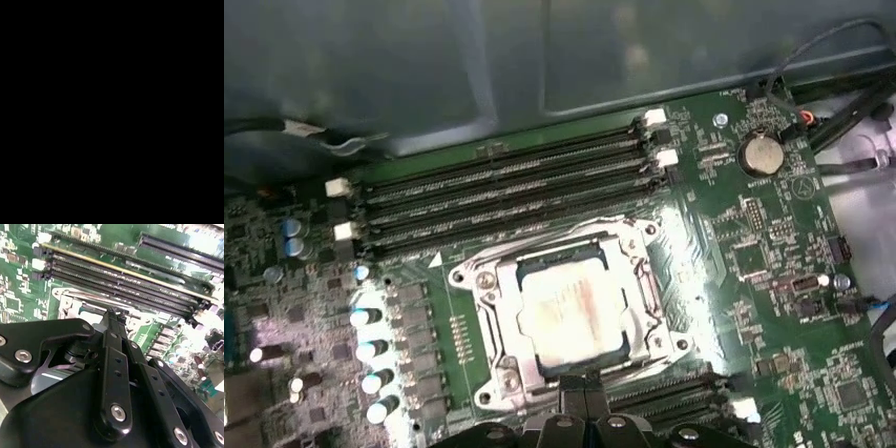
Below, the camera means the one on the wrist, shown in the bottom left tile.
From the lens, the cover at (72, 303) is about 17.8 cm away.
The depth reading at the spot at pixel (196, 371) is 22.8 cm.
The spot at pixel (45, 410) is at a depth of 5.8 cm.
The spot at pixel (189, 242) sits 14.4 cm from the camera.
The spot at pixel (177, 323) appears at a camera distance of 19.0 cm.
